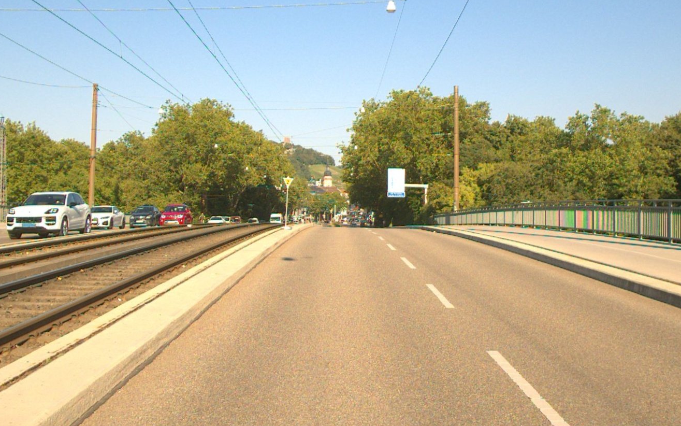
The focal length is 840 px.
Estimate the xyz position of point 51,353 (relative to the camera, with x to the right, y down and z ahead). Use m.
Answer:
(-2.38, 1.10, 6.98)

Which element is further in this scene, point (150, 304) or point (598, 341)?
point (150, 304)

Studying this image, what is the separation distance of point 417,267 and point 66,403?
11.9 meters

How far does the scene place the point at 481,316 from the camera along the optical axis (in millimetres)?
10327

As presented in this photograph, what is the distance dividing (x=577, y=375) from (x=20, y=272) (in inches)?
388

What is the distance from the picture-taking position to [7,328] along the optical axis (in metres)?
9.11

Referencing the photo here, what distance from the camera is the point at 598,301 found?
11.9 metres

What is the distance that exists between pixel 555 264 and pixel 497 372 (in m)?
11.4

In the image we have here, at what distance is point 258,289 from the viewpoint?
1283 cm

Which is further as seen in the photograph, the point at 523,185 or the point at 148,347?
the point at 523,185

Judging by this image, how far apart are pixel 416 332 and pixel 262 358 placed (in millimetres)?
2214

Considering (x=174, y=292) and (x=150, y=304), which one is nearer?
(x=150, y=304)

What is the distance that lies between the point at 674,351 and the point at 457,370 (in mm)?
2511

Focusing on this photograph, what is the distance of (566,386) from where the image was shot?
6743mm

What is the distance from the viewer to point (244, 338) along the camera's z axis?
28.5ft

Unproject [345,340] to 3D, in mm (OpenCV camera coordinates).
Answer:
(48, 1247, 8669)

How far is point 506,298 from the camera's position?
1213 centimetres

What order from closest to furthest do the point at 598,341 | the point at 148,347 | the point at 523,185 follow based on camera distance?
1. the point at 148,347
2. the point at 598,341
3. the point at 523,185

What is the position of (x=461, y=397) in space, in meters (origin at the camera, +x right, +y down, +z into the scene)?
(0.91, 1.33, 6.35)

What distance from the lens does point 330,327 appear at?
9.50 m

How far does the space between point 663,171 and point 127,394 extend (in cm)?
7917

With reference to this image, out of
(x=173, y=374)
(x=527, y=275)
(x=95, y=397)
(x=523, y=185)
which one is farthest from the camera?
(x=523, y=185)

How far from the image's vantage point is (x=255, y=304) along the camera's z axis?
36.6 feet
